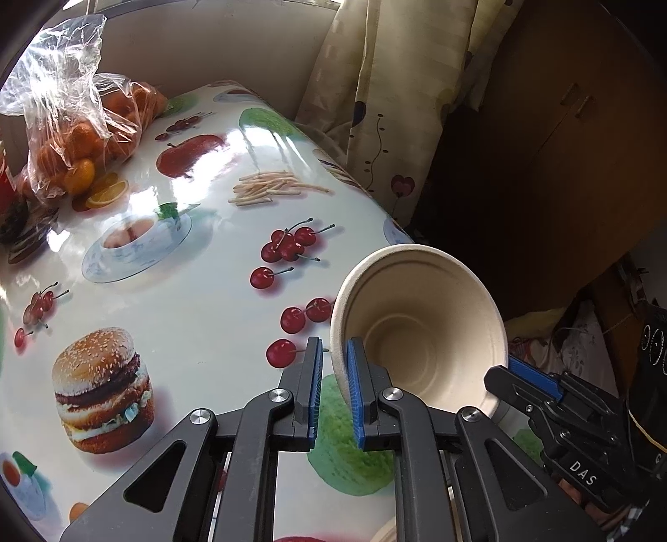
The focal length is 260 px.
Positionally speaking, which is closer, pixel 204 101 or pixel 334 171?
pixel 334 171

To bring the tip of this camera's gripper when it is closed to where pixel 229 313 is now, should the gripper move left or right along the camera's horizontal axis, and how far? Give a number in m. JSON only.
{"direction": "left", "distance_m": 0.070}

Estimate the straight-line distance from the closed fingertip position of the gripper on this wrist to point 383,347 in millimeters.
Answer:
54

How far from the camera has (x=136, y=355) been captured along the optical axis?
0.421 ft

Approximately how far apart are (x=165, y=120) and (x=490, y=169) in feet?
2.669

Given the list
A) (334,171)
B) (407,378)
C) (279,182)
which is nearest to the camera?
(407,378)

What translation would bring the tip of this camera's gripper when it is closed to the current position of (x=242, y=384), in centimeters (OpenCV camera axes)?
(-5.5, 3.0, 1.3)

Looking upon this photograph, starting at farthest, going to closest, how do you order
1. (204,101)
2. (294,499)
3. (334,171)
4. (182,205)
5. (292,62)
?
1. (292,62)
2. (204,101)
3. (334,171)
4. (182,205)
5. (294,499)

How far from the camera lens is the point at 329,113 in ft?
1.602

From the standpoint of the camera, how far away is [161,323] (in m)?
0.145

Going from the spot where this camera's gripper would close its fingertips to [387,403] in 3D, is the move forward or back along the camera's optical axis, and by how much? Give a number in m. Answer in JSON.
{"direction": "back", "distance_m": 0.058}

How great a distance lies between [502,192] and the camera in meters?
0.619

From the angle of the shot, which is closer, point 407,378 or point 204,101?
point 407,378

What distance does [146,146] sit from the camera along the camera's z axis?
0.224 meters

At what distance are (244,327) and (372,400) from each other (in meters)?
0.114

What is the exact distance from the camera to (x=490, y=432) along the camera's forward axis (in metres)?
0.052

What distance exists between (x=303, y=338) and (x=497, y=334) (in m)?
0.133

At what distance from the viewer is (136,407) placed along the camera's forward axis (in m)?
0.112

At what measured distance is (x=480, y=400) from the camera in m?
0.133

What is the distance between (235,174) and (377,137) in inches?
9.51

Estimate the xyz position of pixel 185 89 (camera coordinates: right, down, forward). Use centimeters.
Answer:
(-27.0, -35.1, 31.6)

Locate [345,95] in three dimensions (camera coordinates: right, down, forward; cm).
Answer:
(2.9, -39.8, 45.0)

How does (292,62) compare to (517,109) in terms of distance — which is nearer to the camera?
(292,62)

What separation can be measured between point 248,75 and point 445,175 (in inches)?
26.03

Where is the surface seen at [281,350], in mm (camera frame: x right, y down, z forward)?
(-33, 46, 162)

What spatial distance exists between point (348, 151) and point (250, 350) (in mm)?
341

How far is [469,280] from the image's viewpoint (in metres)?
0.157
